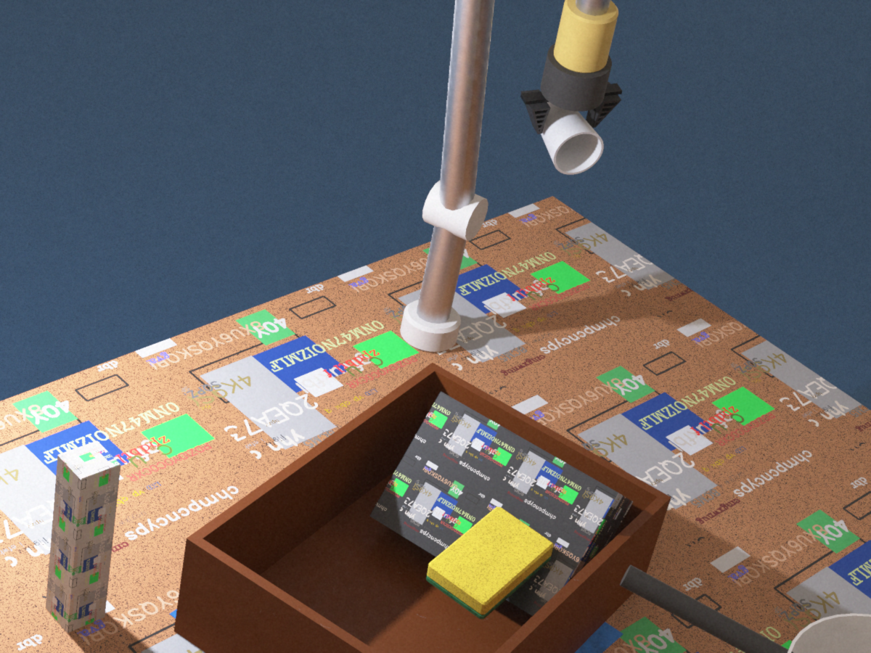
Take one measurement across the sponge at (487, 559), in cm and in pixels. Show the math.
True span ≈ 7.5 cm
Edge pixels: (464, 533), (514, 590)
Span in the image = √((514 − 464)² + (590 − 533)²) = 76 px
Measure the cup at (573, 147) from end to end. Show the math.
True span ≈ 8.5 cm
Edge pixels: (547, 117), (590, 167)
Span in the image = √((590 − 547)² + (167 − 117)²) = 66 px
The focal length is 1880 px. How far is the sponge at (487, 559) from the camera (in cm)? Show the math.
Distance = focal length × true span ÷ span in the image = 1880 × 7.5 ÷ 76 = 185.5 cm
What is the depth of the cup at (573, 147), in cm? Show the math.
Distance = focal length × true span ÷ span in the image = 1880 × 8.5 ÷ 66 = 242.1 cm
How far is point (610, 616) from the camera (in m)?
1.919
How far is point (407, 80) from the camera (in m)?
4.387
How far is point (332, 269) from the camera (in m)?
3.688
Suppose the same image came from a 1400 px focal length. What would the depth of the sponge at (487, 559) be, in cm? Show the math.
Distance = focal length × true span ÷ span in the image = 1400 × 7.5 ÷ 76 = 138.2 cm
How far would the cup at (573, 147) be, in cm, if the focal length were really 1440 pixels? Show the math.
Distance = focal length × true span ÷ span in the image = 1440 × 8.5 ÷ 66 = 185.5 cm
